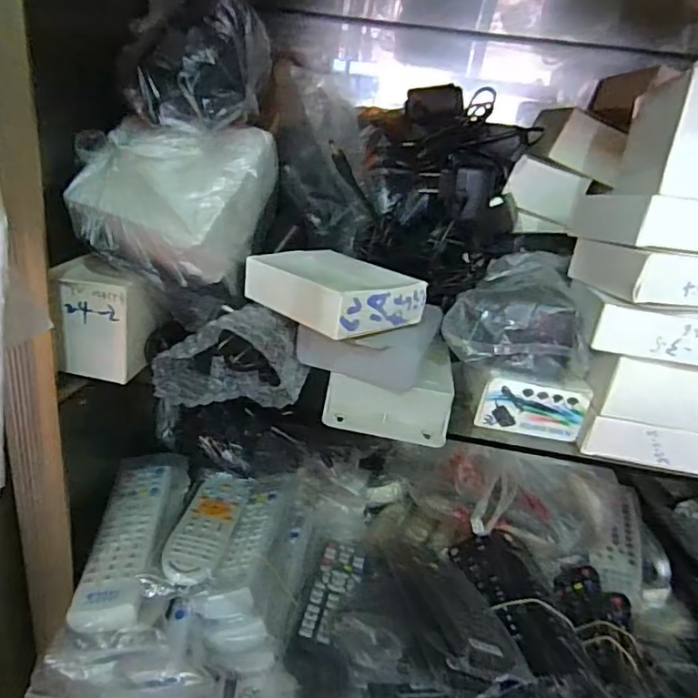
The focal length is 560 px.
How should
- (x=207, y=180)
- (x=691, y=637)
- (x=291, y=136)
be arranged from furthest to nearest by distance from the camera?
(x=691, y=637) → (x=291, y=136) → (x=207, y=180)

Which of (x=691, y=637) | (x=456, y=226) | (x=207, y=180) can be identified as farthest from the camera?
(x=691, y=637)

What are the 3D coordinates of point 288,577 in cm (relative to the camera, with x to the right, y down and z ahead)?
(-5.4, 20.0, 47.5)

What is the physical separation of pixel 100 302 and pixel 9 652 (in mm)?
295

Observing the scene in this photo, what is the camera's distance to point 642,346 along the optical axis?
1.184ft

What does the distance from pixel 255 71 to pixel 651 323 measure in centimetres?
29.3

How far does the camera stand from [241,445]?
1.822 feet

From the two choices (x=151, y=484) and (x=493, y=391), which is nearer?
(x=493, y=391)

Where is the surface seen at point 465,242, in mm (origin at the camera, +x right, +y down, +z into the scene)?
(88, -81, 459)

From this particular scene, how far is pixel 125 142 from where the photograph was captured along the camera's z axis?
37.4 centimetres

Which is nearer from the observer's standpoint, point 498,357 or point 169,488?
point 498,357

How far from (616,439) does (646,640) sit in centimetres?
30.0

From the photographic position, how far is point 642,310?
1.147 ft

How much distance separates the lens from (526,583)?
481 millimetres

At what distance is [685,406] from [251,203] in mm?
308

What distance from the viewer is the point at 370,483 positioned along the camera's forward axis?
2.015 feet

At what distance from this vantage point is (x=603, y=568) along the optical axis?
0.567 metres

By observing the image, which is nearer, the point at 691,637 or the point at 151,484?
the point at 151,484

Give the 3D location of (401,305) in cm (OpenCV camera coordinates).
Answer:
(3.1, -2.6, 36.0)

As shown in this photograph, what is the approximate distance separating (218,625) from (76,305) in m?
0.249

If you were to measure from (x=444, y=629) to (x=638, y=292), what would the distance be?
28.1 cm

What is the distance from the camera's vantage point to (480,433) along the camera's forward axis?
0.402 m

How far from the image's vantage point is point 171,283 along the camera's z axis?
36.3cm
